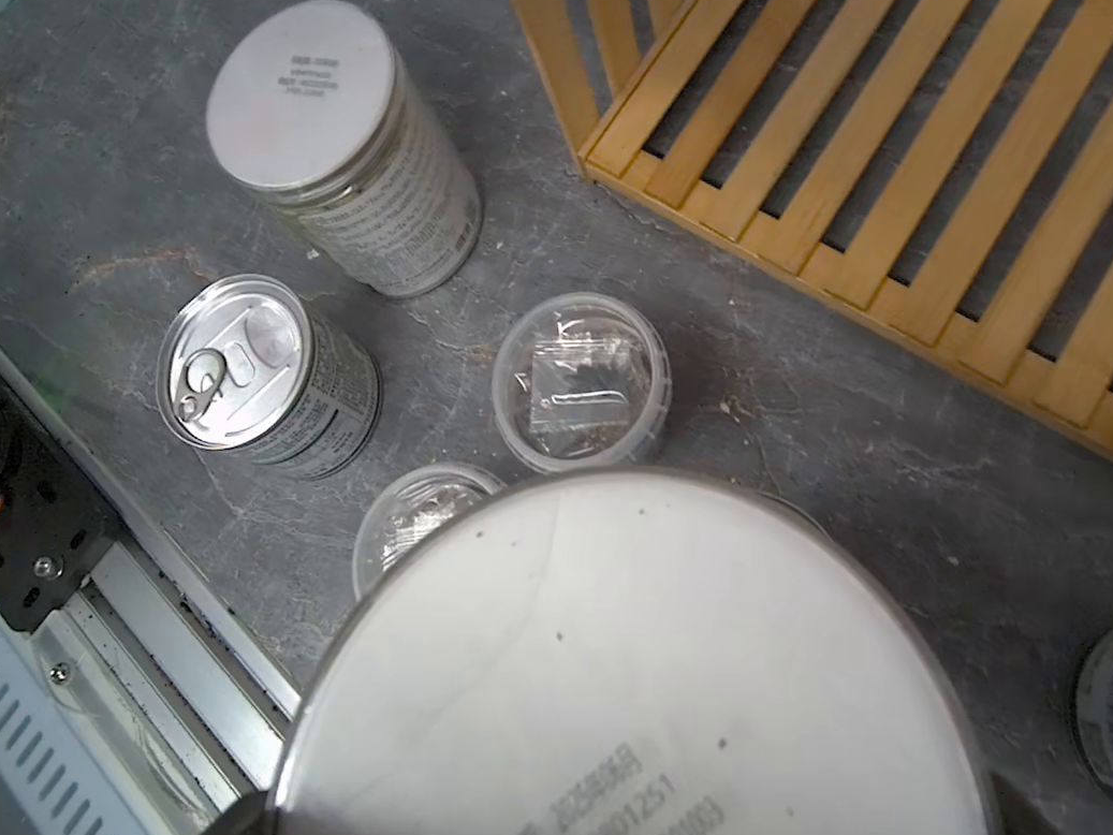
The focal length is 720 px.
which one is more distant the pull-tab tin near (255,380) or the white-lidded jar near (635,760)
The pull-tab tin
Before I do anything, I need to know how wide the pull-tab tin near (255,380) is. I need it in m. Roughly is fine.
0.07 m
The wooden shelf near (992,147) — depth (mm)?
328 mm
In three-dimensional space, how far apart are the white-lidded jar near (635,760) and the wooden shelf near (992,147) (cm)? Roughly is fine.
33 cm
